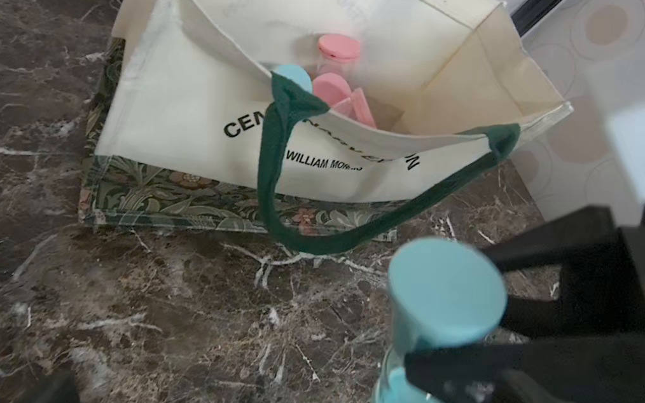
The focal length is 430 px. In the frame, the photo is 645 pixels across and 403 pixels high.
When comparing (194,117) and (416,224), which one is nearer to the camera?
(194,117)

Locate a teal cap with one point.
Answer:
(292, 74)

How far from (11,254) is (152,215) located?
0.107 meters

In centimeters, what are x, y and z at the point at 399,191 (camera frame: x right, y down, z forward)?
(7.1, -1.1, 41.8)

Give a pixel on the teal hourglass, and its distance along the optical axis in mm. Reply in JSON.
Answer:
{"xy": [446, 291], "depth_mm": 173}

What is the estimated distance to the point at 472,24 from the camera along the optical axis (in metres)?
0.400

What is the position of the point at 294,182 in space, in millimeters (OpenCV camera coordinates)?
(-25, -16, 350)

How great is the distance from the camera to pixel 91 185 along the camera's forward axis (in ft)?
1.079

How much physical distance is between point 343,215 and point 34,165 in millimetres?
302

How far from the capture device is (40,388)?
85mm

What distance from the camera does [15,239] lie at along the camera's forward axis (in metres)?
0.303

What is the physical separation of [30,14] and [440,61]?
41.4 centimetres

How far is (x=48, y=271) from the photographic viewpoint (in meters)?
0.306

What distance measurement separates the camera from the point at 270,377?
368 mm

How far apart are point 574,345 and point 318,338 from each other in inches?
11.21

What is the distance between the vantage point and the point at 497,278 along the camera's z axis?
178 millimetres

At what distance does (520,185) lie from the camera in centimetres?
74.5

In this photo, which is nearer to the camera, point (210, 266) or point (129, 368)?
point (129, 368)

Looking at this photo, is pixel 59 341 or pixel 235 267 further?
pixel 235 267
